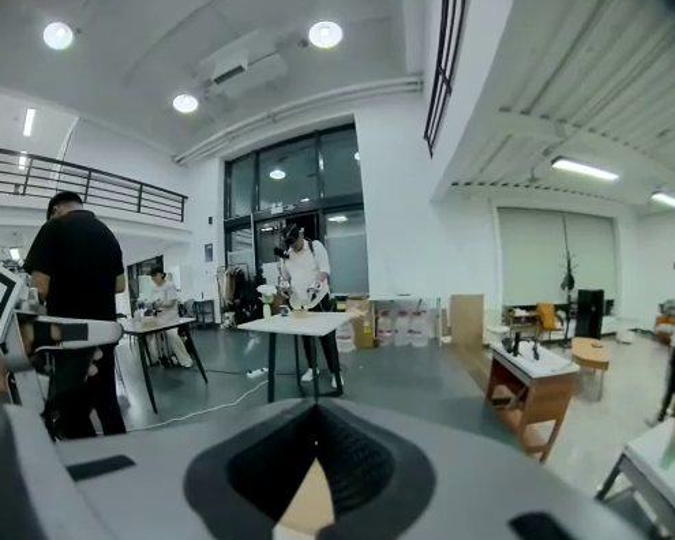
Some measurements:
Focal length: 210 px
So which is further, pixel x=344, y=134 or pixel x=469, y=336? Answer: pixel x=344, y=134
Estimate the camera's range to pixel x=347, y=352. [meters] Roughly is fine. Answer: 2.7
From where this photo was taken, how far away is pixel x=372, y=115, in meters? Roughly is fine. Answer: 3.7
